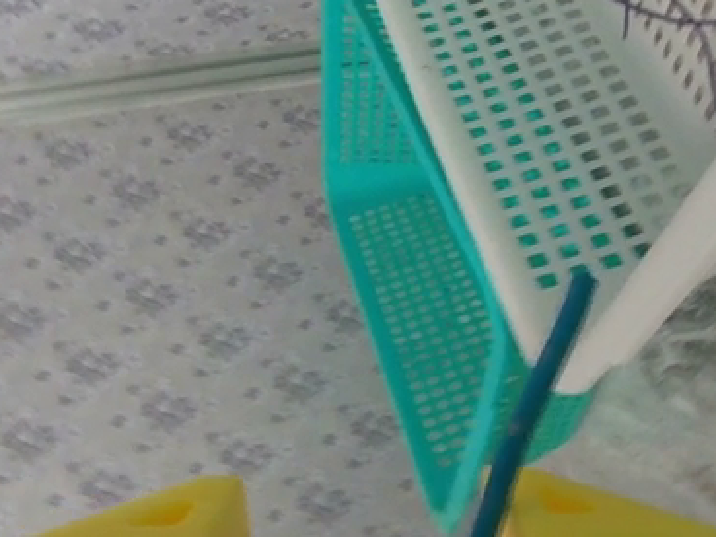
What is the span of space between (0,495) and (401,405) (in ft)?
1.294

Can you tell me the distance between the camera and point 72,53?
76.9cm

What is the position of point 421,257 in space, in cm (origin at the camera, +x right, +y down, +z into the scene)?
(5.5, -1.0, 65.7)

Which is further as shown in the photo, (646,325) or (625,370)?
(625,370)

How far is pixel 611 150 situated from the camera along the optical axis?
0.343m

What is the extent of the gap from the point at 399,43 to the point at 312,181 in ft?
1.461

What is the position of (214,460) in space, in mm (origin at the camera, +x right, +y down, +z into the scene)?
(-136, 182, 735)

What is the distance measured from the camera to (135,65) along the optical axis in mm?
807

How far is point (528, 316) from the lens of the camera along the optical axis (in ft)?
1.014

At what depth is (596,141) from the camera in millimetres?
341

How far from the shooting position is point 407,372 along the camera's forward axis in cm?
59.5

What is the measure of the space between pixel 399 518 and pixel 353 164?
340 mm

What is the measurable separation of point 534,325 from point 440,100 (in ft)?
0.411

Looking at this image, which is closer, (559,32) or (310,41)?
(559,32)

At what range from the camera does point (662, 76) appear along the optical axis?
1.122 ft

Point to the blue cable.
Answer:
(518, 423)

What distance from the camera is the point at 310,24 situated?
816 mm

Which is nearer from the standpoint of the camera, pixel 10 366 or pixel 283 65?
pixel 10 366
